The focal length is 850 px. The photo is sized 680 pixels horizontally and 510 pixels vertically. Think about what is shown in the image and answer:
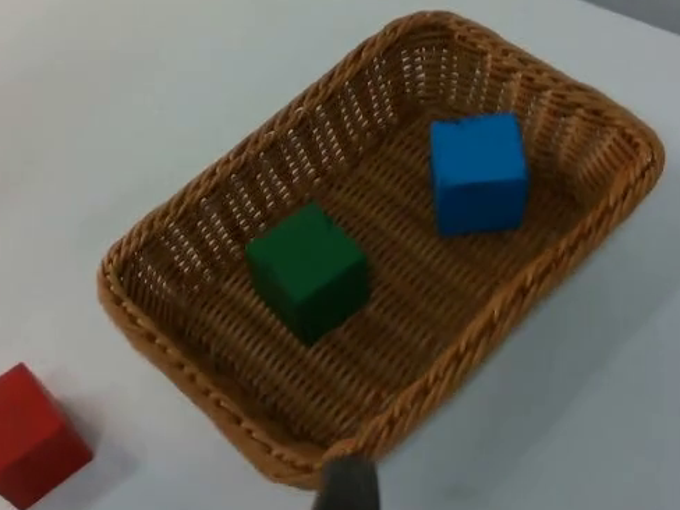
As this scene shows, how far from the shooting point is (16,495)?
44.5 cm

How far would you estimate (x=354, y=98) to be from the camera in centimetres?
54.6

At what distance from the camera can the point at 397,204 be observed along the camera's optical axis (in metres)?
0.542

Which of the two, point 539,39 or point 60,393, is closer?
point 60,393

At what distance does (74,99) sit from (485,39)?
0.988ft

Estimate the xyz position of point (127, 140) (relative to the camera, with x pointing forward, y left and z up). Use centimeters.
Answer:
(60.4, 15.1, 8.2)

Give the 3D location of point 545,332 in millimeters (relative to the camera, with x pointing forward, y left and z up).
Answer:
(496, -119, -45)

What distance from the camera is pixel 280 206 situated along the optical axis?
0.536 m

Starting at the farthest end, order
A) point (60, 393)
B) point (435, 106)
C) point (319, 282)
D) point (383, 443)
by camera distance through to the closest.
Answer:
point (435, 106), point (60, 393), point (319, 282), point (383, 443)

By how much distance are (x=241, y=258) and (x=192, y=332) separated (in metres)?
0.058

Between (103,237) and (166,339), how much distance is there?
14.7cm

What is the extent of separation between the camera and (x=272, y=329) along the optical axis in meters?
0.498

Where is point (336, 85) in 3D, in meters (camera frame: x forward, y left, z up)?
(0.531, 0.002, 0.105)

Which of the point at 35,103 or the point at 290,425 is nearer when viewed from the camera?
the point at 290,425

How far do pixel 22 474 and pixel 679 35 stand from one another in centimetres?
51.7

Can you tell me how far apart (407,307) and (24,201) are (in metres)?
0.277

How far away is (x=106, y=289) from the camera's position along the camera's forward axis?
45.6 cm

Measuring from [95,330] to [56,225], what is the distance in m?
0.091

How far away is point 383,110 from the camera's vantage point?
1.859 feet

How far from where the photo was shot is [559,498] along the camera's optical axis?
0.443 m

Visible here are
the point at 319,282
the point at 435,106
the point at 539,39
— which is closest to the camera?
the point at 319,282

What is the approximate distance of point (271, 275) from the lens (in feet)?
1.508

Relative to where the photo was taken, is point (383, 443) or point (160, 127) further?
point (160, 127)
